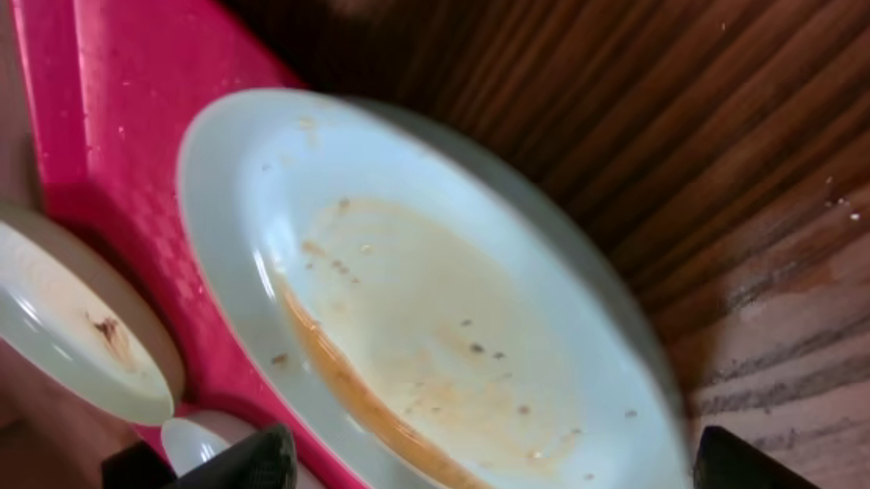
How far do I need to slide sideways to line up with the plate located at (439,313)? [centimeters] 1.6 cm to the left
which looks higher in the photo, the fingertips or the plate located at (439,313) the plate located at (439,313)
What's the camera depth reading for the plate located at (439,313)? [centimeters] 14.4 cm
